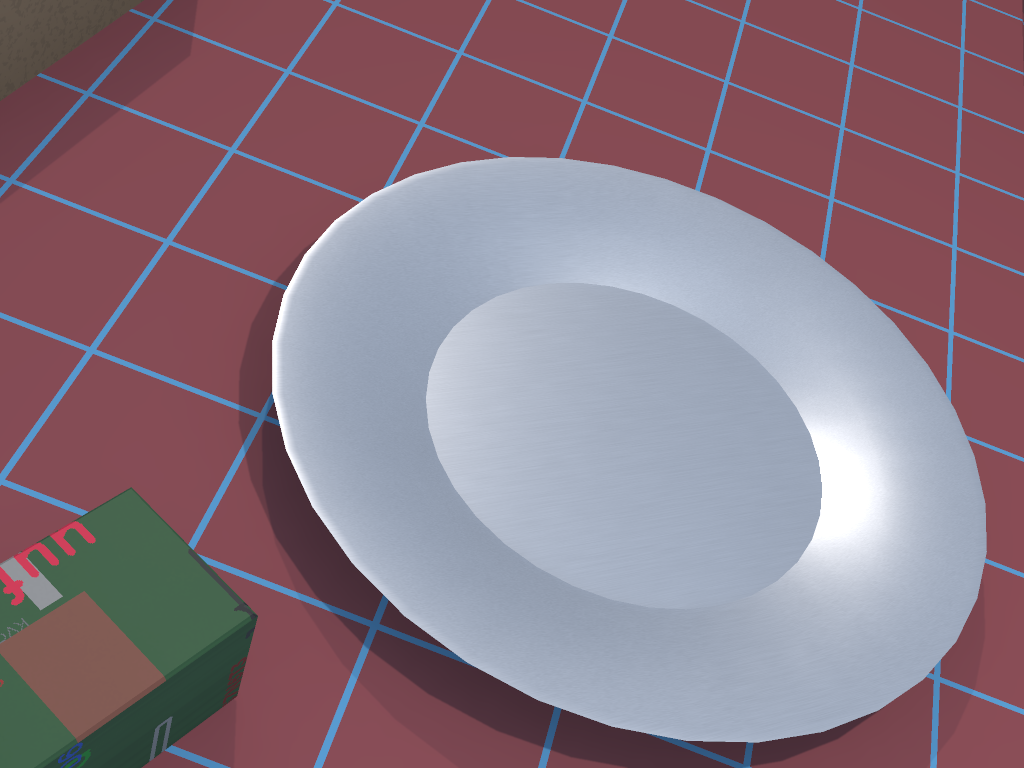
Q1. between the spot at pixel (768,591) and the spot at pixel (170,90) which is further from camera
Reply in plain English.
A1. The spot at pixel (170,90) sits farther back.

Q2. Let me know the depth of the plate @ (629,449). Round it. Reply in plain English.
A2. Its depth is about 42 cm.

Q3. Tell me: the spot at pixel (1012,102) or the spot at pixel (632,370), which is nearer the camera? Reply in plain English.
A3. The nearer one is the spot at pixel (632,370).

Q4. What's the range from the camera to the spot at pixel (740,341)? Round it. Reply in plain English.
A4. Its depth is about 47 cm.

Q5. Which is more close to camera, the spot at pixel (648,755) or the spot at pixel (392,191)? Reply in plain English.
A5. Looks like the spot at pixel (648,755).

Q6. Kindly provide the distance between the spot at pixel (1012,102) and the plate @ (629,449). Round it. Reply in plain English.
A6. My estimate is 32 cm.

